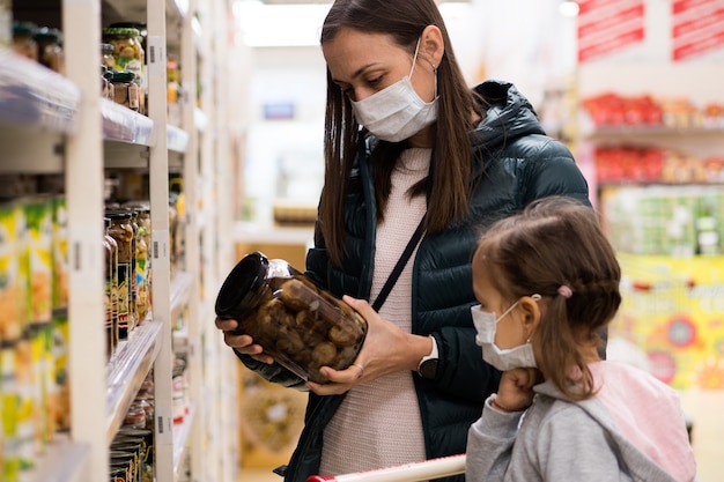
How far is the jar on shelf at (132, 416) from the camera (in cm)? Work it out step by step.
Opposite edges: (134, 400), (134, 428)
True size ≈ 6.4 cm
Size in the image = 428 − 400 = 28 px
Focal length ≈ 920 px
Distance from the camera = focal length × true size / size in the image = 920 × 6.4 / 28 = 210.3 cm
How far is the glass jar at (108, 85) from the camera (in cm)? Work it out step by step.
Opposite edges: (106, 67), (108, 99)
True size ≈ 6.2 cm
Size in the image = √((108 − 106)² + (99 − 67)²) = 32 px
Distance from the camera = focal length × true size / size in the image = 920 × 6.2 / 32 = 178.2 cm
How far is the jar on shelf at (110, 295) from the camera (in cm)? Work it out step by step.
Opposite edges: (110, 218), (109, 357)
True size ≈ 23.8 cm
Size in the image = √((110 − 109)² + (357 − 218)²) = 139 px
Distance from the camera = focal length × true size / size in the image = 920 × 23.8 / 139 = 157.5 cm
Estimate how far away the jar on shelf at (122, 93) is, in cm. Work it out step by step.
Opposite edges: (125, 71), (132, 110)
True size ≈ 7.9 cm
Size in the image = √((132 − 125)² + (110 − 71)²) = 40 px
Distance from the camera = focal length × true size / size in the image = 920 × 7.9 / 40 = 181.7 cm
